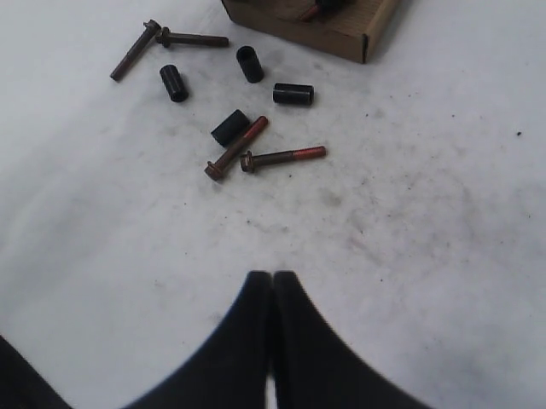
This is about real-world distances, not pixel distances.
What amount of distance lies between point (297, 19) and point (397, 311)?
283 mm

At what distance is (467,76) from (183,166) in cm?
26.1

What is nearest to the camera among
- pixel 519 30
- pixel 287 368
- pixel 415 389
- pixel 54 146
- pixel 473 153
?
pixel 287 368

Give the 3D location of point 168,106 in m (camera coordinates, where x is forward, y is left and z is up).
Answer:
(0.413, 0.104, 0.080)

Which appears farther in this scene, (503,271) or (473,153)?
(473,153)

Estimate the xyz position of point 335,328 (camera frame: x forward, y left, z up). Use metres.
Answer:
(0.315, -0.047, -0.107)

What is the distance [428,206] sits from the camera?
32.9 centimetres

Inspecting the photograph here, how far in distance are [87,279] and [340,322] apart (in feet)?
0.731

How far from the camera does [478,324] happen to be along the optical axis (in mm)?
296

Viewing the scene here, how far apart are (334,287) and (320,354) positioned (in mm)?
257

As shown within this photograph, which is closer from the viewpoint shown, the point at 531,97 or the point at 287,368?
the point at 287,368

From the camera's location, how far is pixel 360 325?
312 millimetres

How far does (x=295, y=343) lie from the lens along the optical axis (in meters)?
0.080

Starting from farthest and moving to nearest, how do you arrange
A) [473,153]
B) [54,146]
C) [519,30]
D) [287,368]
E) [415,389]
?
[54,146] > [519,30] > [473,153] > [415,389] > [287,368]

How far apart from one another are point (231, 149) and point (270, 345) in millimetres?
281

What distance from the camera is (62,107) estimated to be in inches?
17.39

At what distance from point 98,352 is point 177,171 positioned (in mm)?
166

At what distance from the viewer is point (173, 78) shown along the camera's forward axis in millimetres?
404

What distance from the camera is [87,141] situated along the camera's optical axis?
1.380 feet

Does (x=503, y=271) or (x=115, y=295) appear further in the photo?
(x=115, y=295)

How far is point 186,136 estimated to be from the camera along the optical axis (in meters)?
0.398

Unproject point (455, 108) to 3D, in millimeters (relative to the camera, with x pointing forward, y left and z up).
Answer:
(350, -151, 65)

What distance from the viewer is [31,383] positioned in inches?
13.86
